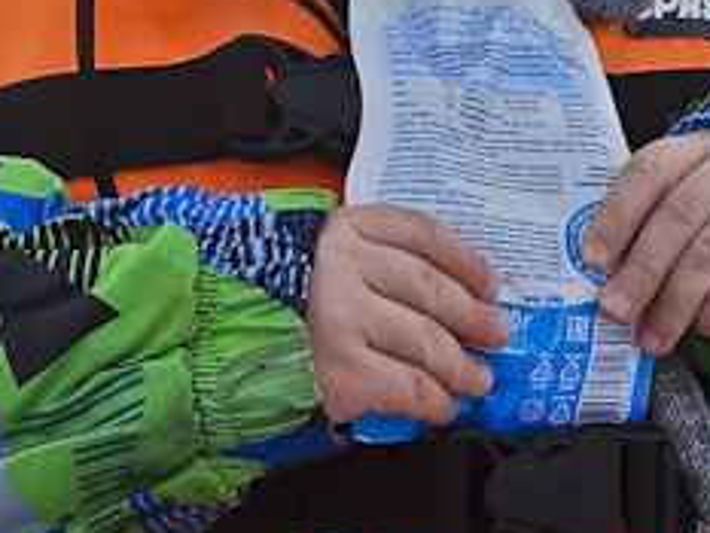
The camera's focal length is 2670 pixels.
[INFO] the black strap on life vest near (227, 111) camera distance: 75.2 centimetres
